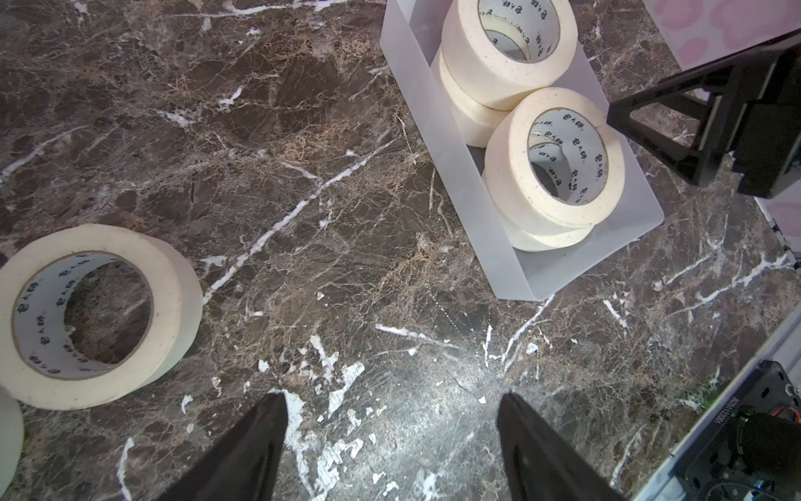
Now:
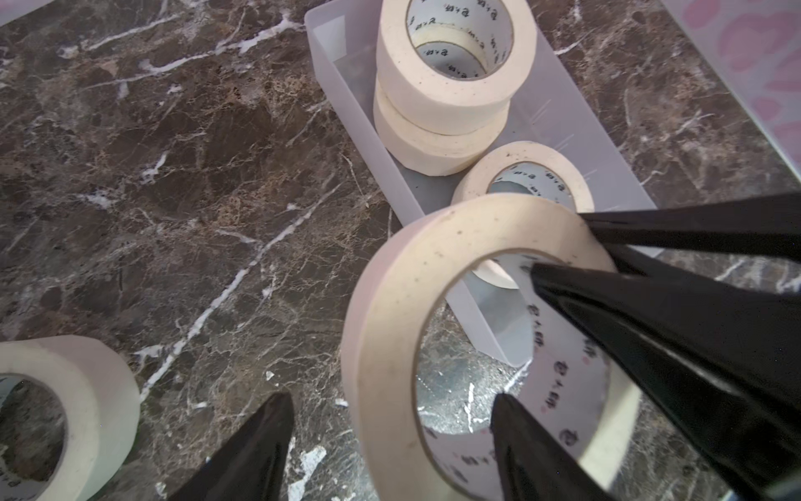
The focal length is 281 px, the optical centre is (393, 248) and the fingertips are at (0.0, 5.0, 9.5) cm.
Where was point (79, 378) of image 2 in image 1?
[166, 265]
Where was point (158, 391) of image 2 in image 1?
[219, 296]
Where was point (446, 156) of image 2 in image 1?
[492, 127]
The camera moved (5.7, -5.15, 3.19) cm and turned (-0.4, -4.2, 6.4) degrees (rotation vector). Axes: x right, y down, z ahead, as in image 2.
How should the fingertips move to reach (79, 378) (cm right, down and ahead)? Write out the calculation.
Same point in image 1: (166, 265)
Lens distortion: small
Without the rotation = (166, 265) rotated by (0.4, 4.2, -6.4) degrees = (201, 285)
Parallax in x = 201 - 79 = 122 px
Pixels from centre = 201 - 393 = -192 px
Depth = (focal length × move right - pixels from centre × move ahead) / parallax = (281 × 5.7 - (-192) × 3.19) / 122 = (1601.7 - (-612.48)) / 122 = 2214.18 / 122 = 18.1 cm
Right of the camera ≈ -20.3 cm
Down from the camera ≈ 7.9 cm
Offset = (right, down, depth) - fingertips = (-20.3, 7.9, 18.1) - (0.0, 5.0, 9.5) = (-20.3, 2.9, 8.6) cm
Between the fingers? no
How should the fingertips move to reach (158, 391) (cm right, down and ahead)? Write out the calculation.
Same point in image 1: (219, 296)
Lens distortion: small
Without the rotation = (219, 296) rotated by (0.4, 4.2, -6.4) degrees = (252, 309)
Parallax in x = 252 - 158 = 94 px
Pixels from centre = 252 - 393 = -141 px
Depth = (focal length × move right - pixels from centre × move ahead) / parallax = (281 × 5.7 - (-141) × 3.19) / 94 = (1601.7 - (-449.79)) / 94 = 2051.49 / 94 = 21.8 cm
Right of the camera ≈ -18.2 cm
Down from the camera ≈ 10.4 cm
Offset = (right, down, depth) - fingertips = (-18.2, 10.4, 21.8) - (0.0, 5.0, 9.5) = (-18.2, 5.4, 12.3) cm
Between the fingers? no
